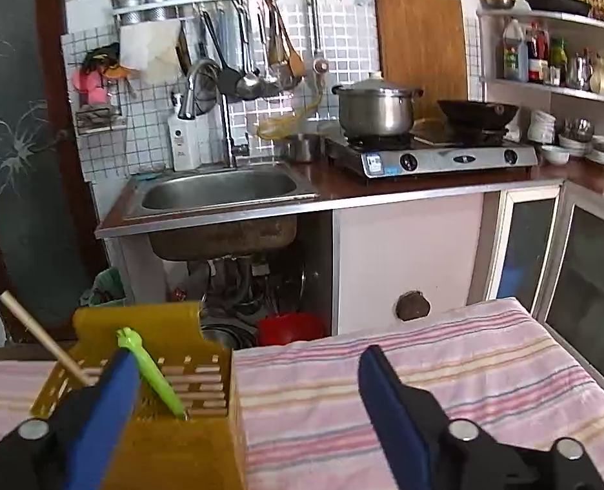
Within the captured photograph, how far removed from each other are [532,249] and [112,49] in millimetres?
1648

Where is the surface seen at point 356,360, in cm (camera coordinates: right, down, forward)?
(6.6, 13.3, 44.9)

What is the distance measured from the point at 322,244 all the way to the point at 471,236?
532mm

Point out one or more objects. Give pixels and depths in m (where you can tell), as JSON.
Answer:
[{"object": "chopstick", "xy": [45, 338], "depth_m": 0.265}, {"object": "green utensil", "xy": [151, 374]}, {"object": "holder", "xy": [174, 441], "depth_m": 0.237}]

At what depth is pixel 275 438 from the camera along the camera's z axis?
35.4cm

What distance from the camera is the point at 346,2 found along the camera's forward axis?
1341 mm

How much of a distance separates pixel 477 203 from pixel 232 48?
97.6cm

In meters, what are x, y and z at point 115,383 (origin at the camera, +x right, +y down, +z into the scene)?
(-0.050, 0.039, 0.096)

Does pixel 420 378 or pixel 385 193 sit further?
pixel 385 193

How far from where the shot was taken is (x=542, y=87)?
1374 mm

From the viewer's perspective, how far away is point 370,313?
125.7 centimetres

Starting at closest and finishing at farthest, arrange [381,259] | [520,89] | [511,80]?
[381,259]
[511,80]
[520,89]

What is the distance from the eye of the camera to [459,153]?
3.775ft

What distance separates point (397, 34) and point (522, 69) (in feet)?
1.910

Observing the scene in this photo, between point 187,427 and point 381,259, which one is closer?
point 187,427

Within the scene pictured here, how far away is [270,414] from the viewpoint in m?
0.380

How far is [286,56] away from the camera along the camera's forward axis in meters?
1.318

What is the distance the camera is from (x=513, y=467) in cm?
6.8
